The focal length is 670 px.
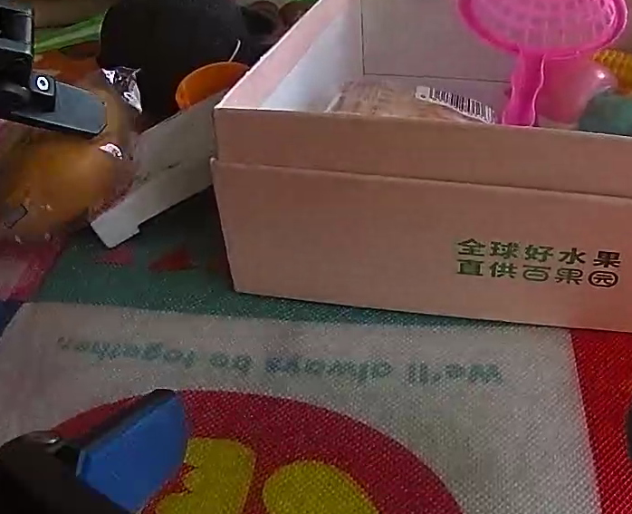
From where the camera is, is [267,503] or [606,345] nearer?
[267,503]

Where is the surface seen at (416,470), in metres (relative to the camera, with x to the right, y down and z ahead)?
(0.025, 0.055, 0.168)

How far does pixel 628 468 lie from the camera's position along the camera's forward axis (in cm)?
15.8

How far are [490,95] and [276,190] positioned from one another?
188 mm

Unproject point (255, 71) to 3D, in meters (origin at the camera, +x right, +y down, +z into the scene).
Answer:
(-0.020, -0.060, 0.214)

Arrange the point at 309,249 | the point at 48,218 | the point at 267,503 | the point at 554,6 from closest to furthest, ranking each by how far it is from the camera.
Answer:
the point at 267,503
the point at 309,249
the point at 48,218
the point at 554,6

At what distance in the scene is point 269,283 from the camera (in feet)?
0.735

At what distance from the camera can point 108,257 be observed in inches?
10.06

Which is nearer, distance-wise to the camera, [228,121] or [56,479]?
[56,479]

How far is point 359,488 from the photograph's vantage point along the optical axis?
0.166 metres

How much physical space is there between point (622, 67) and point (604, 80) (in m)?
0.033

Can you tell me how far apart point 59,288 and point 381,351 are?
0.124 m

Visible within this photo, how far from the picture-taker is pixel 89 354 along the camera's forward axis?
0.700 ft

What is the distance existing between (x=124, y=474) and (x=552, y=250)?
0.448ft

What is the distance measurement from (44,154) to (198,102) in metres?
0.078

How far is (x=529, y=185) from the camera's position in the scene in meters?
0.178

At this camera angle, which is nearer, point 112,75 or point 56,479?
point 56,479

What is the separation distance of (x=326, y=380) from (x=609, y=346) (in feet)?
0.289

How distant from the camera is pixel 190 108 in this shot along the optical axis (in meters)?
0.281

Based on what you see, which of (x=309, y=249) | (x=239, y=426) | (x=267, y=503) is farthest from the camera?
(x=309, y=249)

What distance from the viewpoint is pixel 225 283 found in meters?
0.237

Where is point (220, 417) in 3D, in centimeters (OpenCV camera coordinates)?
(-2.8, 4.6, 18.9)

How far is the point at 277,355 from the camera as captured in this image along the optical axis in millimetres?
208
